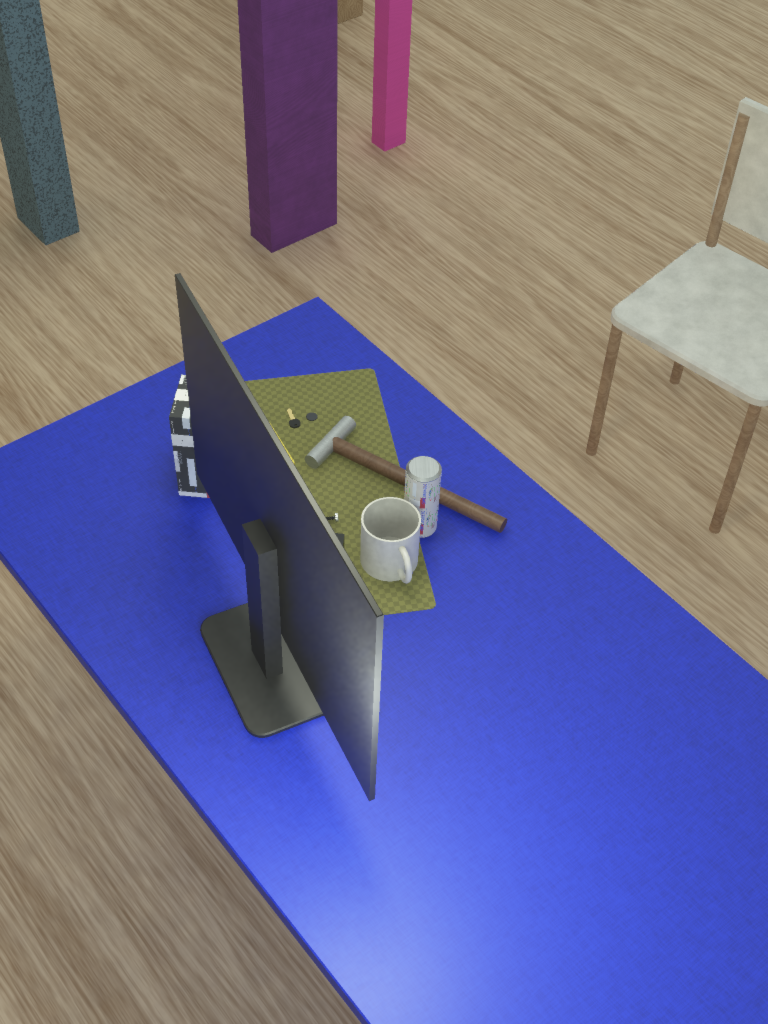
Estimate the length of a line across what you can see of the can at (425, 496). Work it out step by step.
Real span ≈ 5.1 cm
Edges: (404, 495), (438, 498)
Apparent span = √((438 − 404)² + (498 − 495)²) = 34 px
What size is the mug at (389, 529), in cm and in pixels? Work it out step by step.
Real span ≈ 12.3 cm
Edges: (386, 580), (392, 497)
Apparent span = √((392 − 386)² + (580 − 497)²) = 83 px
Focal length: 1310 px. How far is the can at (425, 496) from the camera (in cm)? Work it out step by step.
Distance from the camera = focal length × real span / apparent span = 1310 × 5.1 / 34 = 196.5 cm
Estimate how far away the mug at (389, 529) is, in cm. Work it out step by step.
Distance from the camera = focal length × real span / apparent span = 1310 × 12.3 / 83 = 194.1 cm
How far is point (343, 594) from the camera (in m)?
1.412
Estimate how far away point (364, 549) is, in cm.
193.3
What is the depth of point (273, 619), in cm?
172.7
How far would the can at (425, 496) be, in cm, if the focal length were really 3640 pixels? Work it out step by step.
Distance from the camera = focal length × real span / apparent span = 3640 × 5.1 / 34 = 546.0 cm
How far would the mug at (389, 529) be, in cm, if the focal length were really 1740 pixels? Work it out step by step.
Distance from the camera = focal length × real span / apparent span = 1740 × 12.3 / 83 = 257.9 cm
